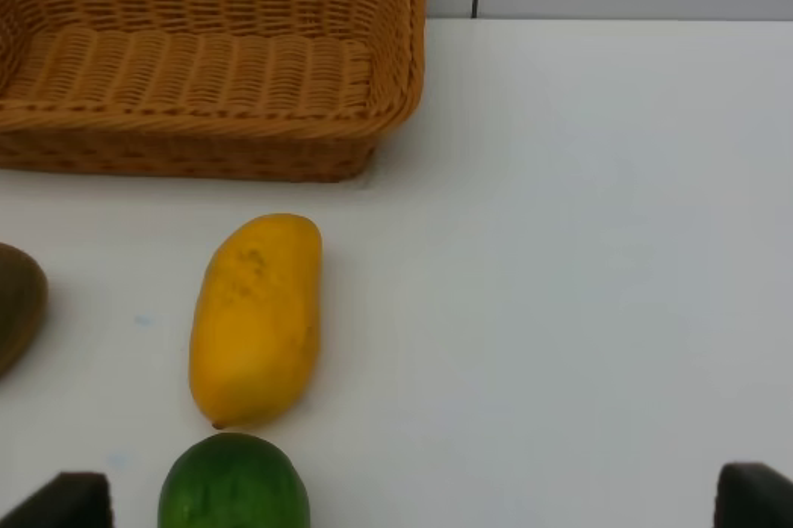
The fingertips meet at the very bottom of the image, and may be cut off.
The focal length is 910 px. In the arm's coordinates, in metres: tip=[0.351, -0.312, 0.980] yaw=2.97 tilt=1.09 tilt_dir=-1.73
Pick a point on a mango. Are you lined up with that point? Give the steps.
Mango: pixel (258, 315)
Going straight down, the gripper lands: below the image
Gap right in the image ≈ -0.066 m
Gap up in the image ≈ 0.197 m
Image right, in the arm's axes = (cos(yaw), sin(yaw)) = (cos(2.97), sin(2.97)) = (-0.985, 0.171)
Image up, in the arm's axes = (-sin(yaw), cos(yaw)) = (-0.171, -0.985)
Move = gap right × image right + gap up × image up = -0.066 × (-0.985, 0.171) + 0.197 × (-0.171, -0.985) = (0.031, -0.205) m
Target = tip + move = (0.351, -0.312) + (0.031, -0.205) = (0.382, -0.517) m
Distance to move = √(0.031² + (-0.205)²) = 0.207 m
Lined up (within 0.02 m)? 0.207 ≥ 0.02, so no
